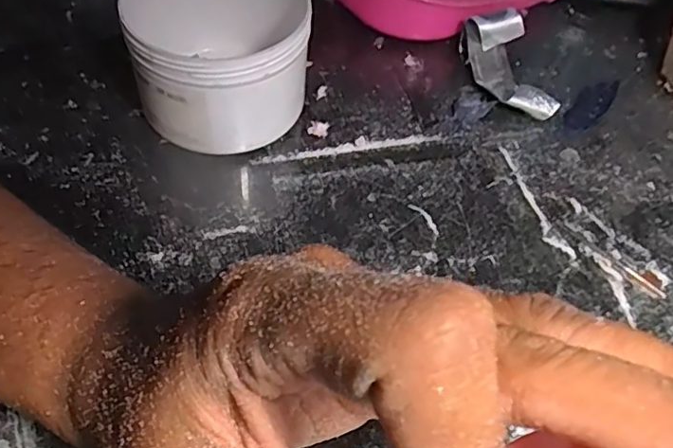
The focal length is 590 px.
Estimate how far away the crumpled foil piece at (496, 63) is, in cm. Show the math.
Opposite edges: (494, 12), (541, 120)
Physical span ≈ 6.8 cm
Apparent span = √((541 - 494)² + (120 - 12)²) = 118 px
Distance from the camera = focal length · physical span / apparent span = 590 · 6.8 / 118 = 34.0 cm
